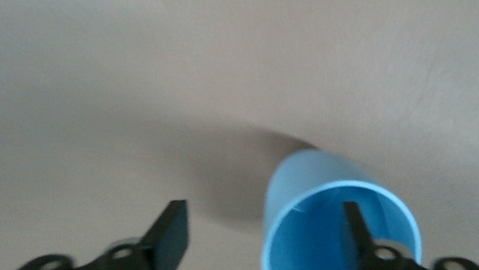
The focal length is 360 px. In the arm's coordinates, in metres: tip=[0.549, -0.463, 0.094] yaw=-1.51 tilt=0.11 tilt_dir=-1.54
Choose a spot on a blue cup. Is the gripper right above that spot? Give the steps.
Blue cup: at (310, 188)
Spot straight below the gripper: (263, 230)
Gap right in the image ~ 0.020 m
Gap up in the image ~ 0.023 m
Image right, in the arm's axes = (cos(yaw), sin(yaw)) = (cos(-1.51), sin(-1.51)) = (0.061, -0.998)
Image up, in the arm's axes = (-sin(yaw), cos(yaw)) = (0.998, 0.061)
Move = gap right * image right + gap up * image up = 0.020 * (0.061, -0.998) + 0.023 * (0.998, 0.061) = (0.024, -0.019) m
New position = tip + move = (0.549, -0.463) + (0.024, -0.019) = (0.573, -0.482) m
Distance to move = sqrt(0.024**2 + (-0.019)**2) = 0.031 m
Lined up (within 0.02 m)? 0.031 >= 0.02, so no
